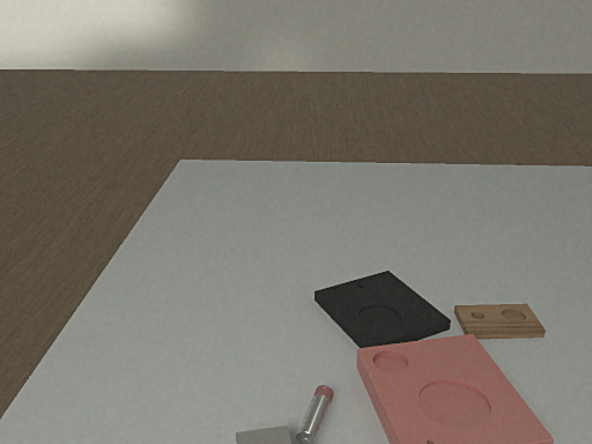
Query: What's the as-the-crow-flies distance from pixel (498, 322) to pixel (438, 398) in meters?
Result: about 0.13 metres
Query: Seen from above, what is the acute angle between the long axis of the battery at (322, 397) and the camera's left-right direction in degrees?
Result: about 72°
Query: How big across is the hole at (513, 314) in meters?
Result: about 0.02 metres
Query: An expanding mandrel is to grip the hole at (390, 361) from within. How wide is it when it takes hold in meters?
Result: about 0.03 metres
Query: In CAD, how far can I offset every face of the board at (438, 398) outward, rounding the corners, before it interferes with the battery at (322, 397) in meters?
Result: about 0.03 metres
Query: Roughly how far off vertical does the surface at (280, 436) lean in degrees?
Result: about 90°
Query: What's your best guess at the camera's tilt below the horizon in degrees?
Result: about 26°
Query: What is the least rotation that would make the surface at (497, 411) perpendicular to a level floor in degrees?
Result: about 90°
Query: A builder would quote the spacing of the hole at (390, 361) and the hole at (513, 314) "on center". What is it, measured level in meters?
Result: about 0.15 metres
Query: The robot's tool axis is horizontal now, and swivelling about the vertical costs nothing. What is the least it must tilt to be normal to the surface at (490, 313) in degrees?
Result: about 89°
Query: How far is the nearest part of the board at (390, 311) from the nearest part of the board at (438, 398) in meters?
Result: about 0.01 metres
